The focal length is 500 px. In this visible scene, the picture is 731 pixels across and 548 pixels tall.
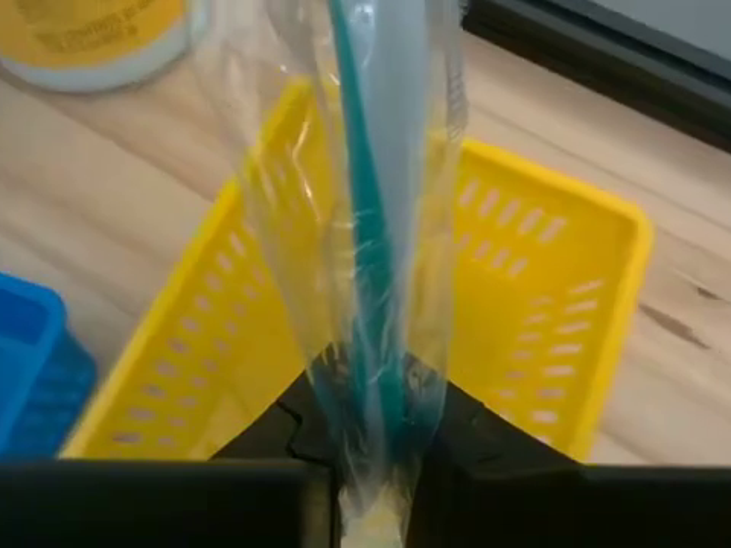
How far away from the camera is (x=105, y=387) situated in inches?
4.67

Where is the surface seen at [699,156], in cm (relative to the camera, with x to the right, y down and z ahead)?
(14.1, -5.0, 22.0)

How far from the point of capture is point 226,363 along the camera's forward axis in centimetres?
16.4

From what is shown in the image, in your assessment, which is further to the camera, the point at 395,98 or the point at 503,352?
the point at 503,352

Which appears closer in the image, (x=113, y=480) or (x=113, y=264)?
(x=113, y=480)

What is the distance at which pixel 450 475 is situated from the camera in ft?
0.214

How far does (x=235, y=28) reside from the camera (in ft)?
0.696

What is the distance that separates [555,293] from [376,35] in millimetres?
101

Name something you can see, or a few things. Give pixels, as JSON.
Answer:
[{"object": "wrapped teal toothbrush", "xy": [366, 229]}]

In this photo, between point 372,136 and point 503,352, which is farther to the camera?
point 503,352

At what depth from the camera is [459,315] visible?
0.182 meters

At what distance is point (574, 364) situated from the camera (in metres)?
0.140

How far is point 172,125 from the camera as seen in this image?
0.678 feet

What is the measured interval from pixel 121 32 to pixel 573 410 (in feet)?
0.668

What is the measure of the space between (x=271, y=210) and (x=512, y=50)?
0.491 ft

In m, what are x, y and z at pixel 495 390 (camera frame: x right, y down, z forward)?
(0.045, 0.040, 0.175)

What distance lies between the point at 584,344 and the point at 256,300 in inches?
4.02

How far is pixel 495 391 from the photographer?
174 millimetres
